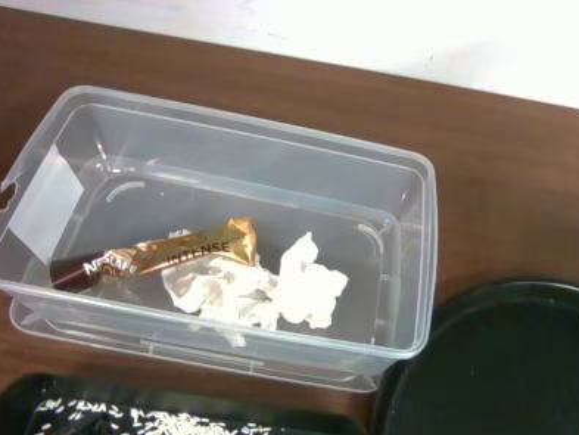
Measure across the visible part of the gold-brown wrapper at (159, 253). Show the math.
Physical size ≈ 16.5 cm
Edge pixels: (50, 271), (255, 239)
Size in the image = √((255 - 50)² + (271 - 239)²) = 207 px
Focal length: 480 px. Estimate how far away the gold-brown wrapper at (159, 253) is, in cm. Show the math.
Distance = focal length · physical size / size in the image = 480 · 16.5 / 207 = 38.3 cm
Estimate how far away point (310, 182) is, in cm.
47.0
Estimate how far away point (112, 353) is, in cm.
39.9
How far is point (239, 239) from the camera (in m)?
0.41
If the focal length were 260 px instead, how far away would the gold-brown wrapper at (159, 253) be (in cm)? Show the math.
Distance = focal length · physical size / size in the image = 260 · 16.5 / 207 = 20.7 cm
